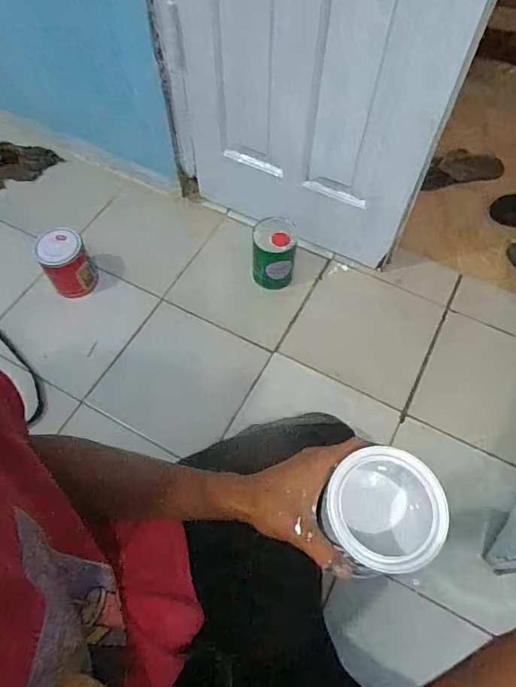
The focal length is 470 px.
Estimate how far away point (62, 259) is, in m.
1.018
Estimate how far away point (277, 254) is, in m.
1.028
